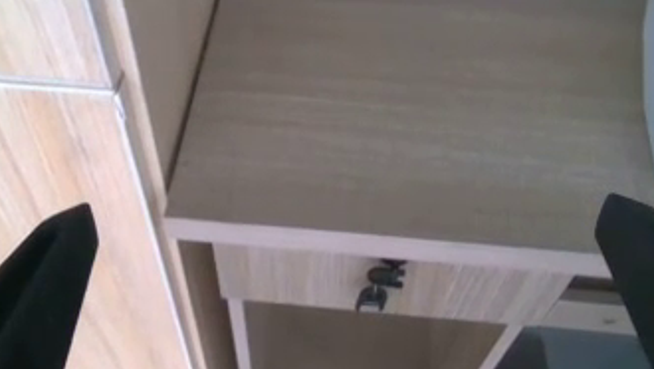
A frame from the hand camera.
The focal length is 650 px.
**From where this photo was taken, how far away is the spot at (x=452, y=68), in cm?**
That's 57.0 cm.

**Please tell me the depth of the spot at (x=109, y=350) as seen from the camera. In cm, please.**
67.1 cm or so.

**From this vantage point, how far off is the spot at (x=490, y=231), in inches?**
It's 18.3 in away.

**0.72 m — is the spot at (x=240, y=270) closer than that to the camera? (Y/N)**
Y

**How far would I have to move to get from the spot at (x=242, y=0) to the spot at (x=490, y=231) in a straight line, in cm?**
My estimate is 30.6 cm.

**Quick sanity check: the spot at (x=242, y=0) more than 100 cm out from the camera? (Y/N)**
N

